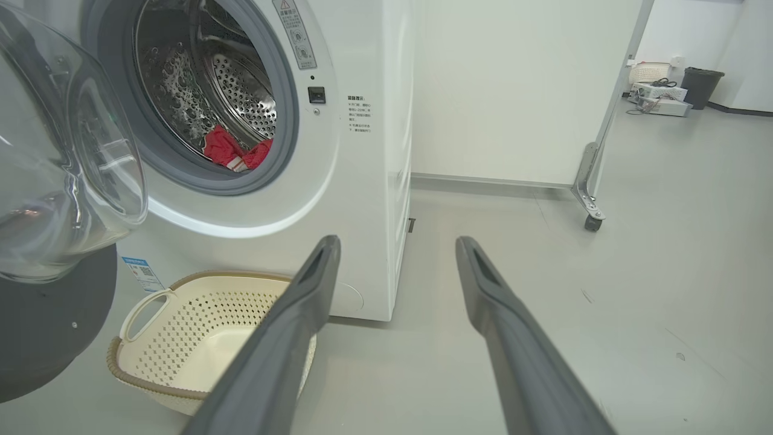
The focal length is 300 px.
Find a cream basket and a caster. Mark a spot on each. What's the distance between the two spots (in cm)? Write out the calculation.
Cream basket: at (199, 327), depth ≈ 54.7 cm
Caster: at (590, 221), depth ≈ 86.1 cm
Gap in the image plane ≈ 96.4 cm
Depth gap = 86.1 − 54.7 = 31.4 cm
Total distance = √(gap in the image plane² + depth gap²) = √(96.4² + 31.4²) = 101.4 cm
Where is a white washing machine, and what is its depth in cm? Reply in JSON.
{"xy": [362, 182], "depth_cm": 40.8}
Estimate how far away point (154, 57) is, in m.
0.55
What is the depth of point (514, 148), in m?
0.93
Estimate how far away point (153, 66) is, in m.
0.55
